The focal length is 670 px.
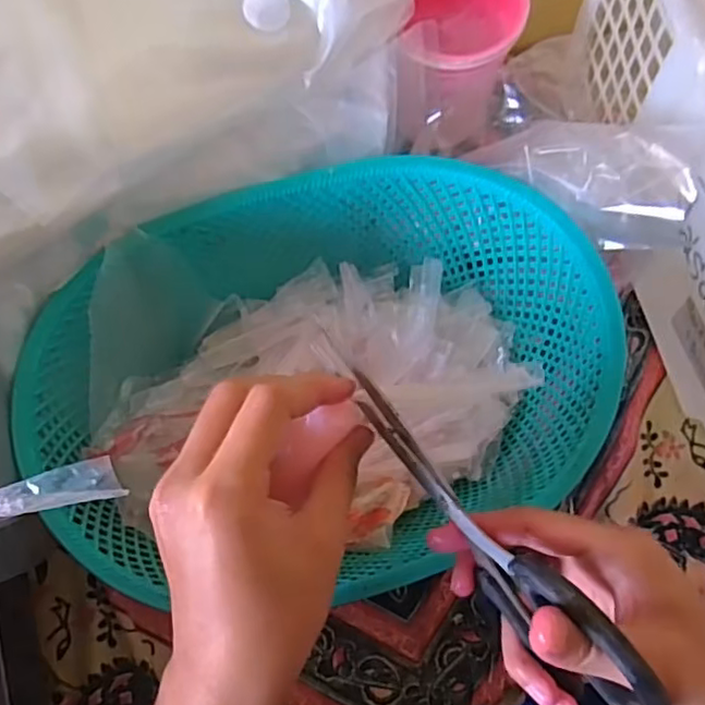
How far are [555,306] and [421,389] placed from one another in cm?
9.0

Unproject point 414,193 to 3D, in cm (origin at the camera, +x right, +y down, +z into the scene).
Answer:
(3.6, -8.8, 41.9)

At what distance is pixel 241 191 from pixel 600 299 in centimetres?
20.5

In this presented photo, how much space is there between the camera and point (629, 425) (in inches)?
17.10

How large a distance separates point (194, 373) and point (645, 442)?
298mm

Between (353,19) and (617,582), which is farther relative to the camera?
(353,19)

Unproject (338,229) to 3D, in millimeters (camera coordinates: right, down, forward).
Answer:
(-10, -70, 431)

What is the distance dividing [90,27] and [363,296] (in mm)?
195

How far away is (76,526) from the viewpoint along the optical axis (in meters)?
0.319

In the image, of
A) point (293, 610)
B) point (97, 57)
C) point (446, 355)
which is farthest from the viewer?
point (446, 355)

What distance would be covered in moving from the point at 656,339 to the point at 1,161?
39.5cm

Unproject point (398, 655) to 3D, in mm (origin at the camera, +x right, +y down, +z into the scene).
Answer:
(27, 186, 381)

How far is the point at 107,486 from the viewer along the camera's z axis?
0.891 ft

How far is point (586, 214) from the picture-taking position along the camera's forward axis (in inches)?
15.10

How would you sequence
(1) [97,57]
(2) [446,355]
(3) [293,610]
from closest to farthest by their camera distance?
1. (3) [293,610]
2. (1) [97,57]
3. (2) [446,355]

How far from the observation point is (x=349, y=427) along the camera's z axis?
27.7 cm

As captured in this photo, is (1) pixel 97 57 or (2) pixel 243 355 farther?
(2) pixel 243 355

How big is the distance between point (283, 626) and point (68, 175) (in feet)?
0.767

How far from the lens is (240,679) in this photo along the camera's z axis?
0.231m

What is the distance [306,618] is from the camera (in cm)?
24.1

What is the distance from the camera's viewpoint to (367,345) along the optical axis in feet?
1.370

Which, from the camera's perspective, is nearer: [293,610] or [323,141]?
[293,610]

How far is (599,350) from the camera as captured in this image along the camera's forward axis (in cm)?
36.4
